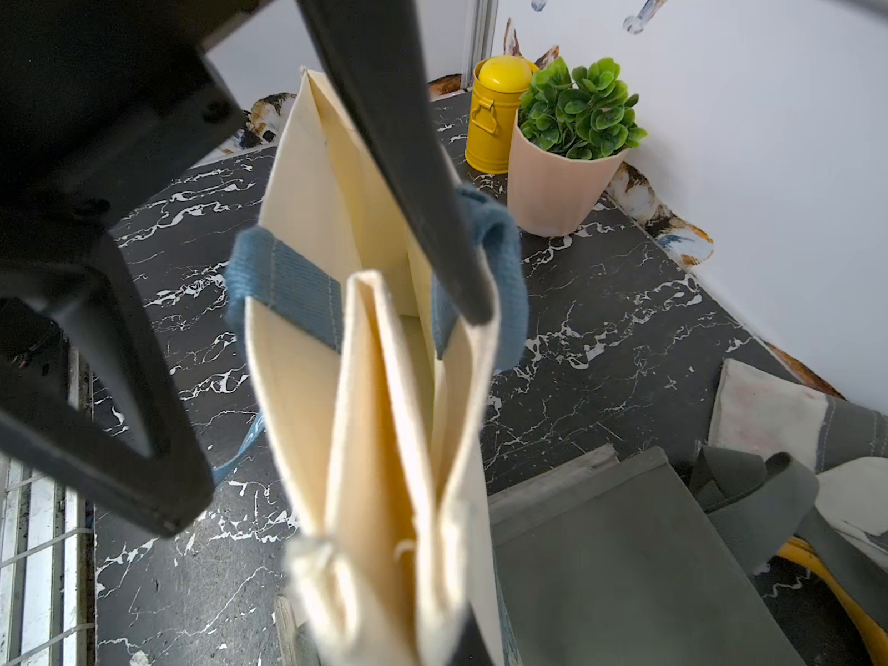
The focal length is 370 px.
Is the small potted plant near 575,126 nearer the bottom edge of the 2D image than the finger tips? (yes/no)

no

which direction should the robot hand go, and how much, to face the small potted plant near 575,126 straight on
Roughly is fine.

right: 16 centimeters, up: 10 centimeters

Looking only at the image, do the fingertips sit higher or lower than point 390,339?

lower

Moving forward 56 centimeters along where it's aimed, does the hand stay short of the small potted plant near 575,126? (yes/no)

no

